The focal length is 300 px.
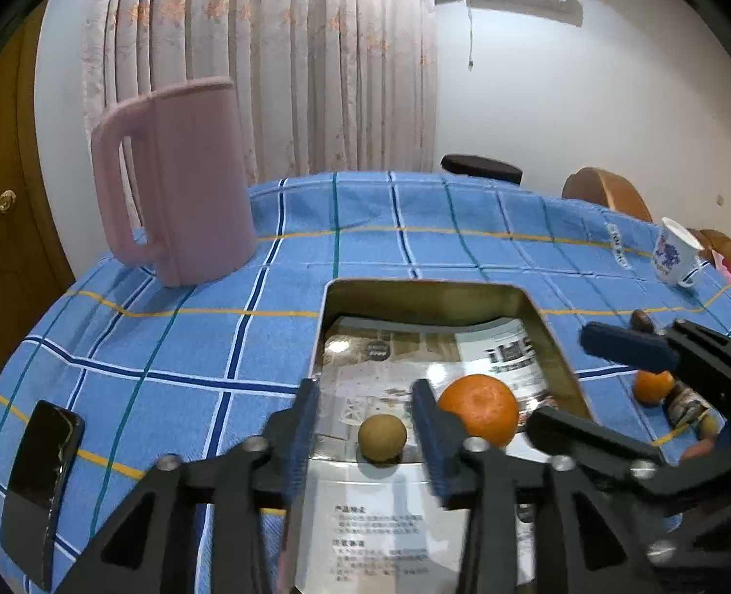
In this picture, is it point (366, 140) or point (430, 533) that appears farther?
point (366, 140)

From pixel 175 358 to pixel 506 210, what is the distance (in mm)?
433

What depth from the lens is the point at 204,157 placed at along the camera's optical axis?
0.238m

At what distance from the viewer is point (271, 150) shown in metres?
1.073

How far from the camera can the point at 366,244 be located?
0.350m

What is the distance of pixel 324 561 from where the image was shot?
9.7 cm

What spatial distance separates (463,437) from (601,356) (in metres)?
0.105

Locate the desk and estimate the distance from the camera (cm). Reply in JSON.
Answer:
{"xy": [175, 345], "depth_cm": 20.8}

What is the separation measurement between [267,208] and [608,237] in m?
0.548

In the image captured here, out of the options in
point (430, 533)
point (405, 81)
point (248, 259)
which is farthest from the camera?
point (405, 81)

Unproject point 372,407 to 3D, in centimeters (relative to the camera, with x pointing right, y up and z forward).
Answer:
(0.4, -6.8, 17.4)

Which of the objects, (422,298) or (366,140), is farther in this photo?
(366,140)

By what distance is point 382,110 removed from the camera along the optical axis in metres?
1.577

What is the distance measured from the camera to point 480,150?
2.243 metres

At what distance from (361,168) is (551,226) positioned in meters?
1.381

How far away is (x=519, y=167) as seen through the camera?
2152 mm

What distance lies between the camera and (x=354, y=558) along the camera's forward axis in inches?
3.90

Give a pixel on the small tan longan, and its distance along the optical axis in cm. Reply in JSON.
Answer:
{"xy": [382, 436], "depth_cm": 13.6}

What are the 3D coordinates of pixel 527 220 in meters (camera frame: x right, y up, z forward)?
(0.237, 0.114, 0.380)

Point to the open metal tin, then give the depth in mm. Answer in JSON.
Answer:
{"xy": [548, 335], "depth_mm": 168}
